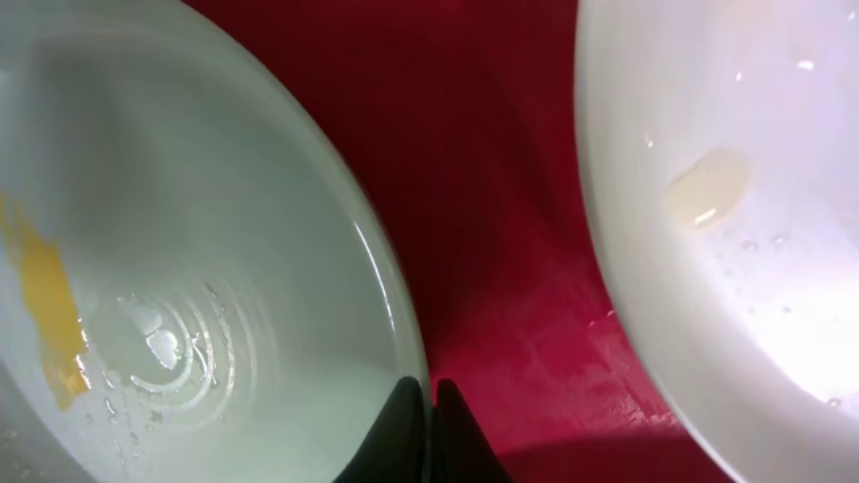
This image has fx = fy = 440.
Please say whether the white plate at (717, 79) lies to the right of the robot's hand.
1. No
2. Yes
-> 2
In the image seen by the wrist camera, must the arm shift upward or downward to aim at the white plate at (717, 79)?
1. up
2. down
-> 1
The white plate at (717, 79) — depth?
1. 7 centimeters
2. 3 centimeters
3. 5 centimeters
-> 1
